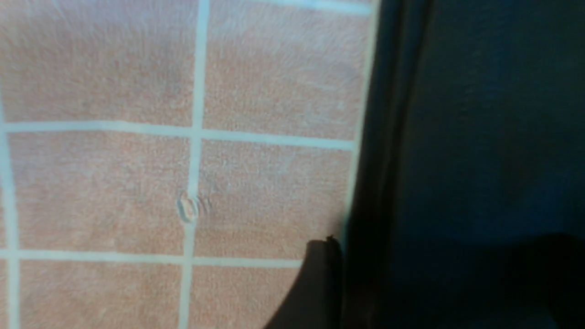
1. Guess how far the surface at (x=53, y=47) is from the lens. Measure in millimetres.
100
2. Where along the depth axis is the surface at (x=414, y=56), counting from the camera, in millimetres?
112
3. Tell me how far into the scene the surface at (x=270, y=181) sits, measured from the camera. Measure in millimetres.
118
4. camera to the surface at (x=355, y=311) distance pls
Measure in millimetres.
127
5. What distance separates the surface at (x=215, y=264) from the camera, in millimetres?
121
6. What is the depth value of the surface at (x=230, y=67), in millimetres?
109
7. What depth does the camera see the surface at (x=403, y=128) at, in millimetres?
115
